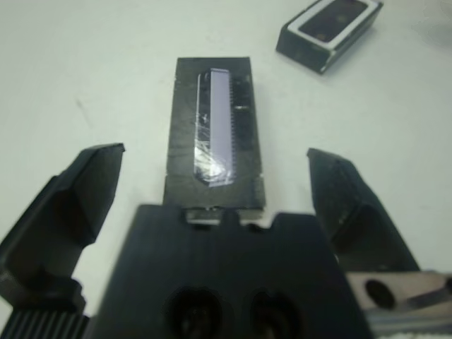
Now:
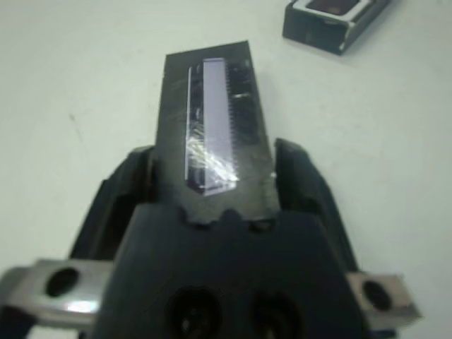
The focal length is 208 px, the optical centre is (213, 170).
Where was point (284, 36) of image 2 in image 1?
[277, 50]
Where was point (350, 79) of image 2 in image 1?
[327, 97]
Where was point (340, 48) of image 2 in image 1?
[322, 69]
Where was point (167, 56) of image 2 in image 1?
[178, 59]
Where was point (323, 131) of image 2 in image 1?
[303, 138]
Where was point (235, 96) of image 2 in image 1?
[237, 107]
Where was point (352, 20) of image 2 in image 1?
[334, 49]
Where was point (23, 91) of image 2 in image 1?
[22, 71]
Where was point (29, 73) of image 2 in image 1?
[26, 52]
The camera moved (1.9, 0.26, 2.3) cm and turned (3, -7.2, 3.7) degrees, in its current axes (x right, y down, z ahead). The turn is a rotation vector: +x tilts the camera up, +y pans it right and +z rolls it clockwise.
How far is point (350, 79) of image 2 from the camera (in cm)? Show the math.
Same point in image 1: (327, 97)
Lens distortion: small
Corrected for the turn = (327, 97) rotated by (-3, 7.2, -3.7) degrees = (356, 95)
Shift in y = 95 - 79 = 16 px
Pixels from centre = 95 - 170 = -75 px
Depth = (focal length * move down - pixels from centre * move ahead) / shift = (208 * 0.26 - (-75) * 2.3) / 16 = (54.08 - (-172.5)) / 16 = 226.58 / 16 = 14.2 cm
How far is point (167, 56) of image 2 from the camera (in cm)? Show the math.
Same point in image 1: (178, 59)
Lens distortion: small
Corrected for the turn = (178, 59) rotated by (-3, 7.2, -3.7) degrees = (199, 76)
Shift in x = 199 - 167 = 32 px
Pixels from centre = 199 - 213 = -14 px
Depth = (focal length * move right - pixels from centre * move ahead) / shift = (208 * 1.9 - (-14) * 2.3) / 32 = (395.2 - (-32.2)) / 32 = 427.4 / 32 = 13.4 cm
